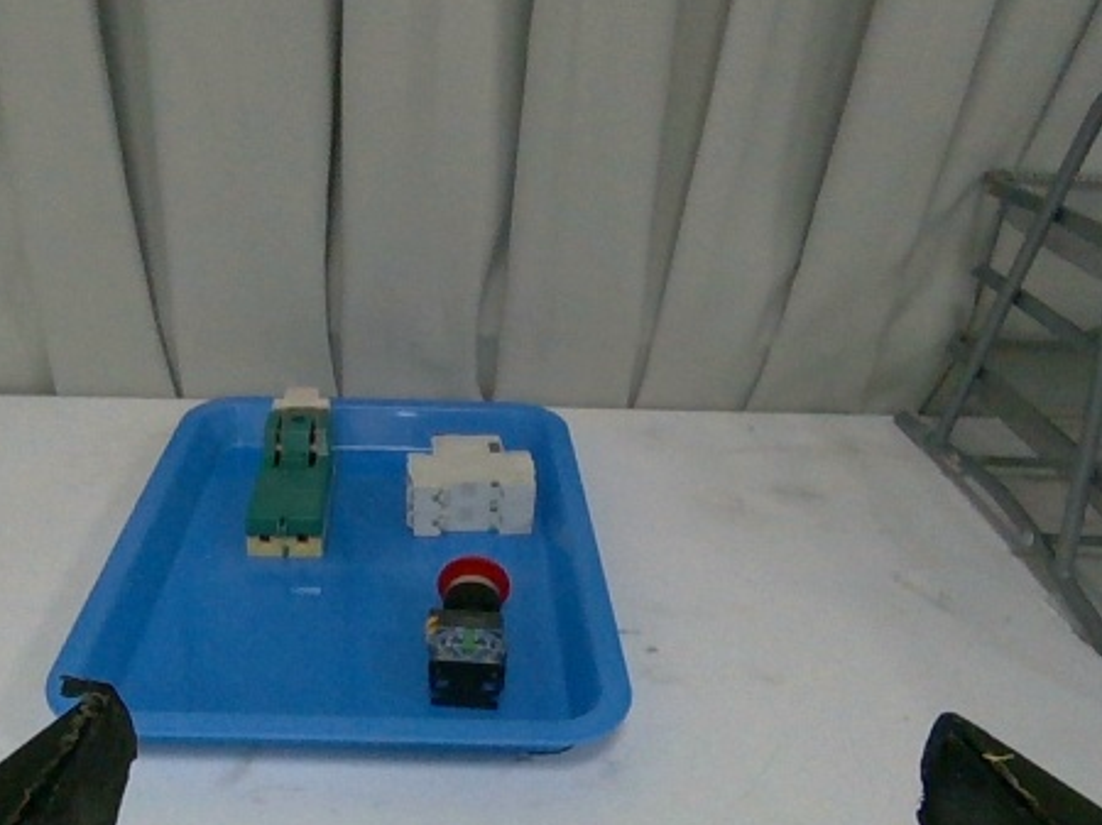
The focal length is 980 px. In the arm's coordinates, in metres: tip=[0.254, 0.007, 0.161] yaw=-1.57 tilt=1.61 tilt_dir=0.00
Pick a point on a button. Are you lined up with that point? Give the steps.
Button: at (468, 635)
Where the gripper would land, going straight down: below the picture
Gap right in the picture ≈ 0.020 m
Gap up in the picture ≈ 0.300 m
Picture right, in the arm's axes = (cos(yaw), sin(yaw)) = (cos(-1.57), sin(-1.57)) = (0.001, -1.000)
Picture up, in the arm's axes = (-sin(yaw), cos(yaw)) = (1.000, 0.001)
Move = gap right · picture right + gap up · picture up = 0.020 · (0.001, -1.000) + 0.300 · (1.000, 0.001) = (0.300, -0.020) m
Goal = tip + move = (0.254, 0.007) + (0.300, -0.020) = (0.554, -0.013) m
Length of the move = √(0.300² + (-0.020)²) = 0.301 m
Lined up (within 0.02 m)? 0.301 ≥ 0.02, so no
